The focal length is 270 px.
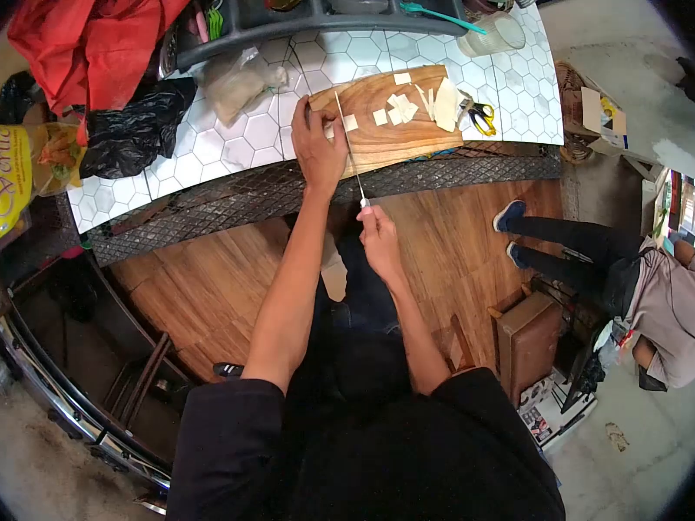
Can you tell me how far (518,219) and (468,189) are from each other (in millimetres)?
452

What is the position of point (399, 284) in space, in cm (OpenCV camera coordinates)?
(7.7, 3.5, 39.1)

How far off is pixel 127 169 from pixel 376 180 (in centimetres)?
48.3

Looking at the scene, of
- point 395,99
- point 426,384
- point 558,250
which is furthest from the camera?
point 558,250

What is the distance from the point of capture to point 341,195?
1.598 feet

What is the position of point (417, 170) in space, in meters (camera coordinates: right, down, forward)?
(0.139, -0.176, 0.490)

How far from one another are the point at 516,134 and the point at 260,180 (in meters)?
0.567

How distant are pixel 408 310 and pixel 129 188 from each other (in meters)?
0.570

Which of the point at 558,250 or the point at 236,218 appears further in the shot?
the point at 558,250

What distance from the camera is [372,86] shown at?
1.252 ft

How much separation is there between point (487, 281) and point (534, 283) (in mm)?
477

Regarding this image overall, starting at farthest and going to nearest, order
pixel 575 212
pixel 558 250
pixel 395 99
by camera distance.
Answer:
pixel 558 250, pixel 575 212, pixel 395 99

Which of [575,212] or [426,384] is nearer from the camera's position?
[426,384]

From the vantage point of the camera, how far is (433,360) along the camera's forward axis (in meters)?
0.365

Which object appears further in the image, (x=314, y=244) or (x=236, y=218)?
(x=236, y=218)

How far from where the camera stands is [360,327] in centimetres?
55.4

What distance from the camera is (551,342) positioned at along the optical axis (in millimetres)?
1432

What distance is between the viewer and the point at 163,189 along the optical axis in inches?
16.07

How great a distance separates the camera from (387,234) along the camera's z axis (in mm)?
410

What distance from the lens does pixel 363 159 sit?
43.5 cm

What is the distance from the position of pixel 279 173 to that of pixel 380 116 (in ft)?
0.674

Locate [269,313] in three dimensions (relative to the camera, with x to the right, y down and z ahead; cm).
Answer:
(-9.3, 6.3, 30.3)

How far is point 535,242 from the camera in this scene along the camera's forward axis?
1509 mm
